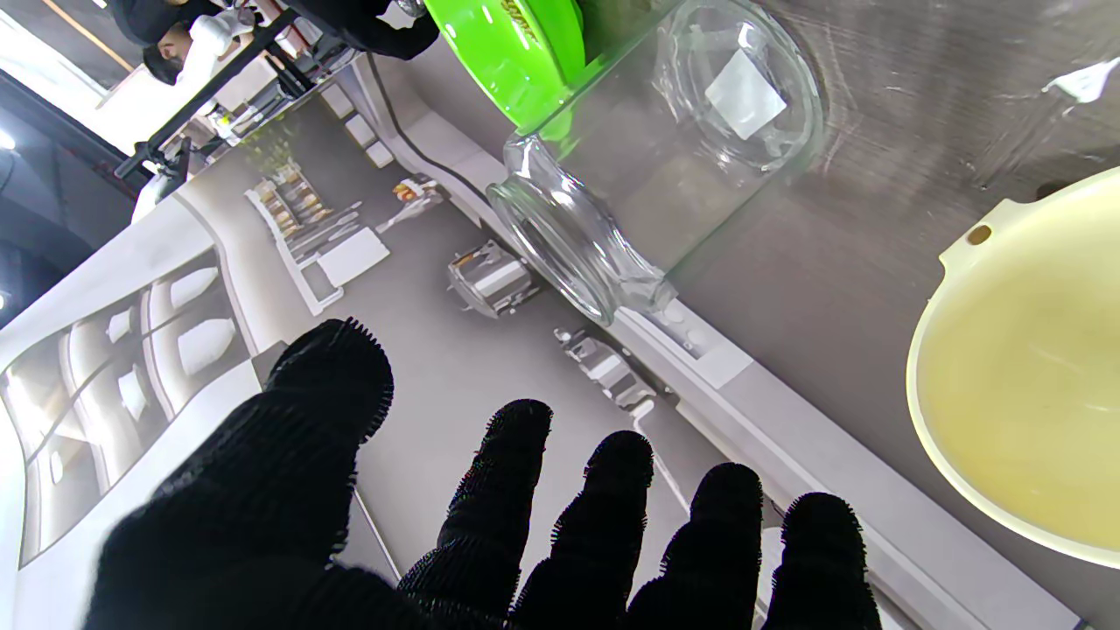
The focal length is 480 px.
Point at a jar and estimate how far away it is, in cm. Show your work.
Location: (686, 123)
Edges: (585, 73), (732, 222)
Size in the image = √((732 − 585)² + (222 − 73)²) = 209 px
True size ≈ 9.9 cm
Distance = focal length × true size / size in the image = 480 × 9.9 / 209 = 22.7 cm
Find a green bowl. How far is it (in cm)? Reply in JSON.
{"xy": [514, 38], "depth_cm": 32.9}
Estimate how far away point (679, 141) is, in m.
0.241
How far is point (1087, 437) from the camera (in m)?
0.160
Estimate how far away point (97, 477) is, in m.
0.698
